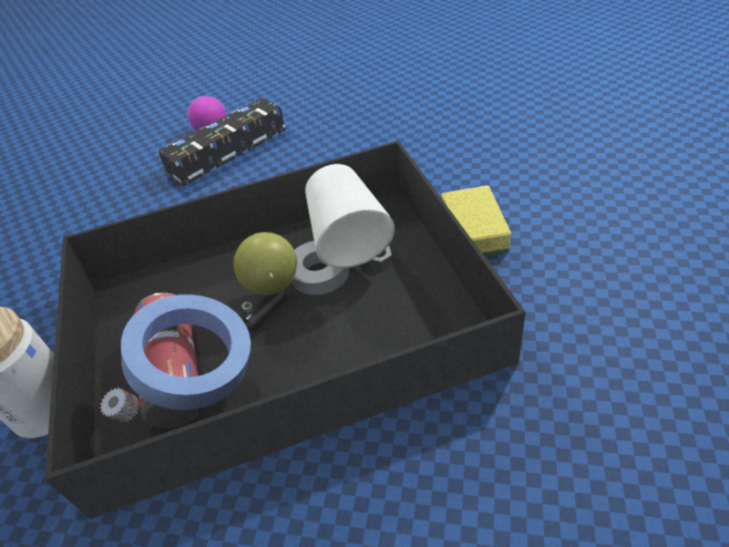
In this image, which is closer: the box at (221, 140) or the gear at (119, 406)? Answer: gear
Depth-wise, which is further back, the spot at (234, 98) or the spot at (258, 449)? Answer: spot at (234, 98)
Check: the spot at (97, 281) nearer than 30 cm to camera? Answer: no
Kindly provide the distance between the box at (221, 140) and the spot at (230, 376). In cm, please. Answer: 43.5
